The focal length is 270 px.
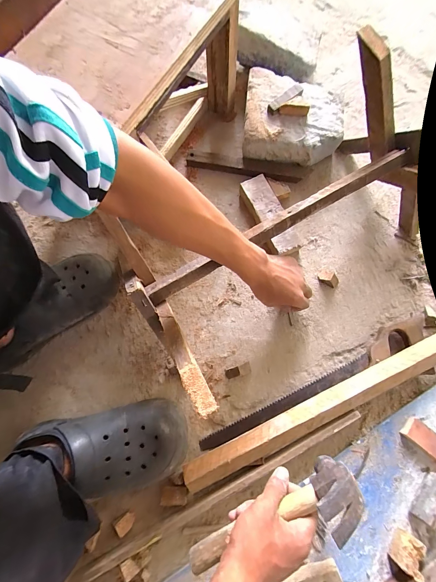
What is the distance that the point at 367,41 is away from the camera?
0.410 metres

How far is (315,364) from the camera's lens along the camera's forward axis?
0.481 metres

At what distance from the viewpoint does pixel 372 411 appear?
45.8cm

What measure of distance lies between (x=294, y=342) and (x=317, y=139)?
15.78 inches

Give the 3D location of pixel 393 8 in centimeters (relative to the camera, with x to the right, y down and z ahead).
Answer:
(49.2, -79.0, 76.1)

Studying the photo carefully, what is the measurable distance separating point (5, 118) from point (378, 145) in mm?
545

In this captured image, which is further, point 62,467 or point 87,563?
point 87,563

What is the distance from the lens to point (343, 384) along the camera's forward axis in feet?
1.455

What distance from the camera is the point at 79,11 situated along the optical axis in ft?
1.334

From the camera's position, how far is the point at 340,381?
1.485 feet

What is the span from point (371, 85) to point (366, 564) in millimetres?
728

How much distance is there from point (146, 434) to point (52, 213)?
322 millimetres

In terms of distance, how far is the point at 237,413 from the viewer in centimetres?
46.1

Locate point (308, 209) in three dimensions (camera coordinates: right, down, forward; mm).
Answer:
(147, -132, 439)

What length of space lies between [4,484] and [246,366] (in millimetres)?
341

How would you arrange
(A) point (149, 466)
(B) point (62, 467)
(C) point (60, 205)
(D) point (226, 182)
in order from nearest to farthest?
(C) point (60, 205)
(B) point (62, 467)
(A) point (149, 466)
(D) point (226, 182)

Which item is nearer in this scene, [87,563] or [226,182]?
[87,563]

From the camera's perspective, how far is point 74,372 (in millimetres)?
478

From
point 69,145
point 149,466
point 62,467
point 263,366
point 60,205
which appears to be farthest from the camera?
point 263,366

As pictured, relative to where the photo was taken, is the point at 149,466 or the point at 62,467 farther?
the point at 149,466

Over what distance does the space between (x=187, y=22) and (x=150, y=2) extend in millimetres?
78

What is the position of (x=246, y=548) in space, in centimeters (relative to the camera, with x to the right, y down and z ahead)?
(3.0, 26.5, 27.9)

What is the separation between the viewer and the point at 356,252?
21.13 inches
